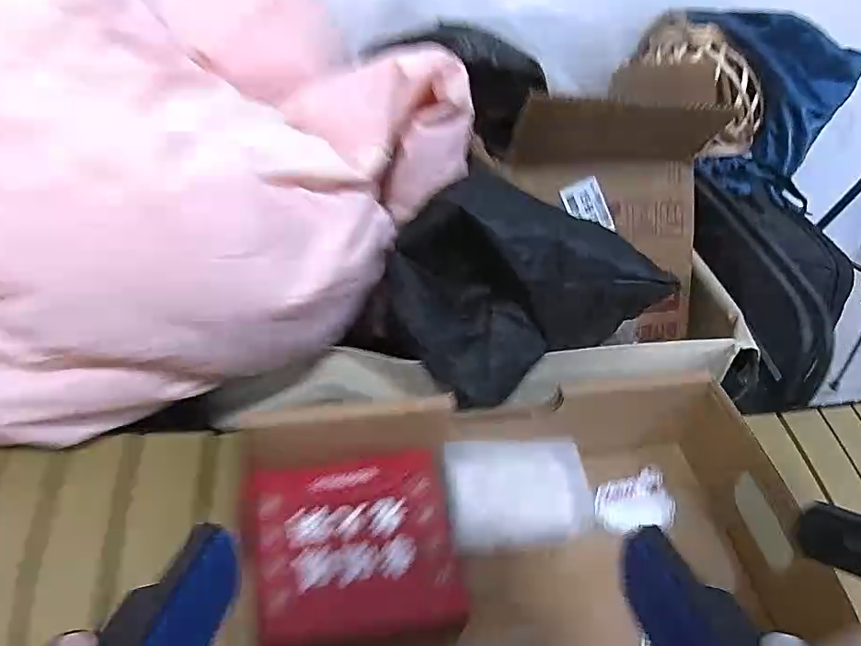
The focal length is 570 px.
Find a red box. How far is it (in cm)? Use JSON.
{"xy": [354, 548], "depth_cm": 28.0}
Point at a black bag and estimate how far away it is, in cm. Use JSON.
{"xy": [506, 282], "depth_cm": 37.7}
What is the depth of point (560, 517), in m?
0.305
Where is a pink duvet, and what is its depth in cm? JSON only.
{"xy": [110, 208], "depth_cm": 25.4}
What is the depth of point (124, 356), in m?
0.295
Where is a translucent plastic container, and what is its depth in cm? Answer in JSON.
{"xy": [510, 493], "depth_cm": 30.5}
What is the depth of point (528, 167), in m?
0.473
